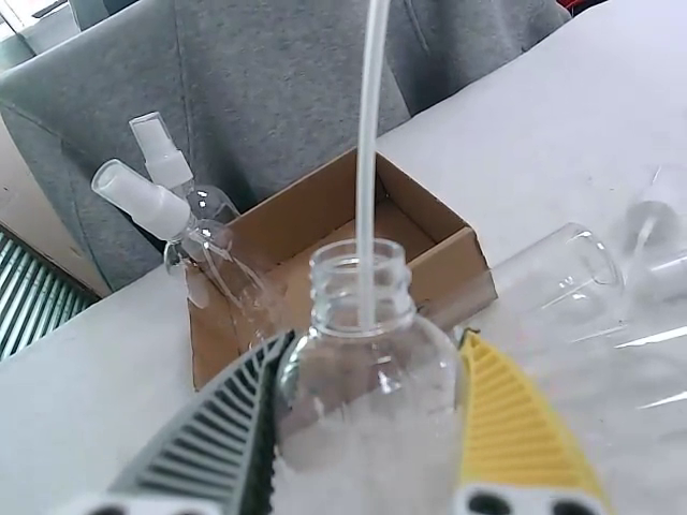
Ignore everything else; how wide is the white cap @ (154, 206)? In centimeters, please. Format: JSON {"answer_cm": 1.8}
